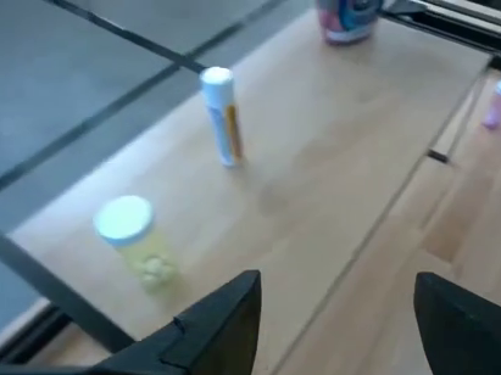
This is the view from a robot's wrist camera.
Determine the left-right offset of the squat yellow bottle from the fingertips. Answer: 0.094 meters to the left.
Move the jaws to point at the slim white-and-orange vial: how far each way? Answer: 0.067 meters to the left; 0.034 meters up.
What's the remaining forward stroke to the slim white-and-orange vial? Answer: 0.168 meters.
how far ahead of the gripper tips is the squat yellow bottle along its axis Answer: 0.082 meters.
